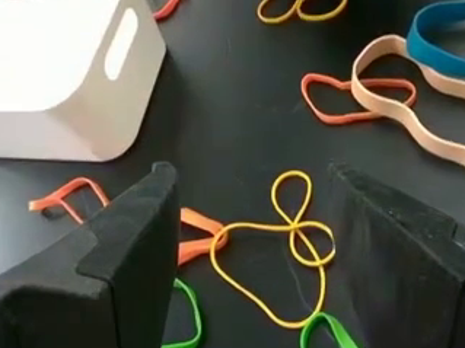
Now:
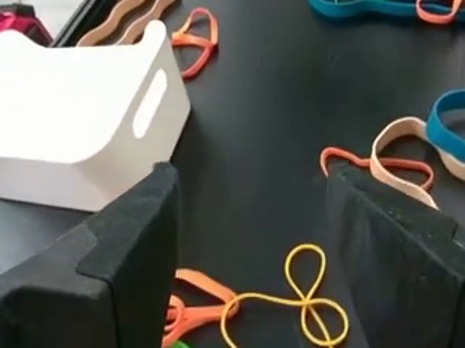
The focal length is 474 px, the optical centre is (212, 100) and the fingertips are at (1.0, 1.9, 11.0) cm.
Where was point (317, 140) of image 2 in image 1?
[296, 66]
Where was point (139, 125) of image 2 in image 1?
[111, 67]
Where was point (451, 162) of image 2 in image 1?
[432, 76]
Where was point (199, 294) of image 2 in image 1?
[188, 230]
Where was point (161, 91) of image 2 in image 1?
[132, 30]
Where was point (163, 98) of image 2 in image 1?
[135, 37]
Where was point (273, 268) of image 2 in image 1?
[259, 197]
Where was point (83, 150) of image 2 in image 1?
[55, 96]
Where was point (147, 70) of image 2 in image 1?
[115, 9]
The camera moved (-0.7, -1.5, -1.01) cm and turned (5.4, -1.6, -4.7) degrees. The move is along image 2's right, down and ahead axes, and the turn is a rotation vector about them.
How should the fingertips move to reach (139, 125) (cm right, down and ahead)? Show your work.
Same point in image 1: (111, 67)
Lens distortion: small
Without the rotation = (111, 67) rotated by (-5.4, 1.6, 4.7) degrees = (126, 104)
Shift in y = 104 - 125 = -21 px
Pixels from centre = 104 - 100 = 4 px
Depth = (focal length · move down - pixels from centre · move ahead) / shift = (474 · (-1.5) - 4 · (-1.01)) / (-21) = (-711 - (-4.04)) / (-21) = -706.96 / (-21) = 33.7 cm
Right of the camera = (x - centre x) · depth / focal length = (139 - 212) · 33.7 / 474 = -5.2 cm
Down from the camera = (y - centre y) · depth / focal length = (125 - 100) · 33.7 / 474 = 1.8 cm
Offset = (right, down, depth) - fingertips = (-5.2, 1.8, 33.7) - (1.0, 1.9, 11.0) = (-6.2, -0.1, 22.7) cm
Would the fingertips close on that exact spot? no
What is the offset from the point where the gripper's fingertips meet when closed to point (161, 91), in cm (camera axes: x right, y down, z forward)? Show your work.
Same point in image 1: (132, 30)
Lens distortion: small
Without the rotation = (132, 30) rotated by (-5.4, 1.6, 4.7) degrees = (150, 70)
Shift in y = 70 - 91 = -21 px
Pixels from centre = 70 - 100 = -30 px
Depth = (focal length · move down - pixels from centre · move ahead) / shift = (474 · (-1.5) - (-30) · (-1.01)) / (-21) = (-711 - 30.3) / (-21) = -741.3 / (-21) = 35.3 cm
Right of the camera = (x - centre x) · depth / focal length = (161 - 212) · 35.3 / 474 = -3.8 cm
Down from the camera = (y - centre y) · depth / focal length = (91 - 100) · 35.3 / 474 = -0.7 cm
Offset = (right, down, depth) - fingertips = (-3.8, -0.7, 35.3) - (1.0, 1.9, 11.0) = (-4.8, -2.6, 24.3) cm
Would the fingertips close on that exact spot? no
